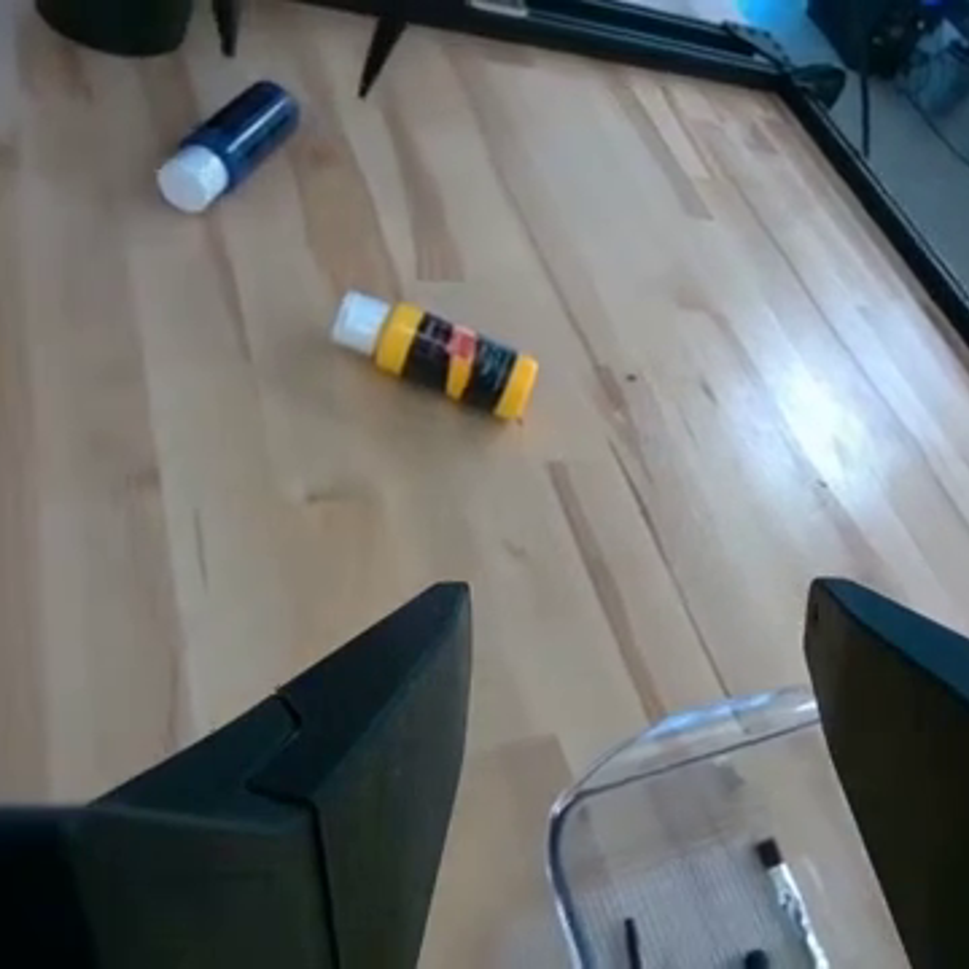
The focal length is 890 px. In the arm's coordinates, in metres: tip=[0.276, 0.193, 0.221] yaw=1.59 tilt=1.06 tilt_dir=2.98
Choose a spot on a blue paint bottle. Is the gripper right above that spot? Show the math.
Blue paint bottle: pixel (219, 152)
Where the gripper would land: (388, 967)
Gap right in the image ≈ -0.140 m
Gap up in the image ≈ 0.359 m
Image right, in the arm's axes = (cos(yaw), sin(yaw)) = (cos(1.59), sin(1.59)) = (-0.019, 1.000)
Image up, in the arm's axes = (-sin(yaw), cos(yaw)) = (-1.000, -0.019)
Move = gap right · image right + gap up · image up = -0.140 · (-0.019, 1.000) + 0.359 · (-1.000, -0.019) = (-0.356, -0.147) m
Target = tip + move = (0.276, 0.193) + (-0.356, -0.147) = (-0.080, 0.046) m
Length of the move = √((-0.356)² + (-0.147)²) = 0.385 m
Lined up (within 0.02 m)? 0.385 ≥ 0.02, so no
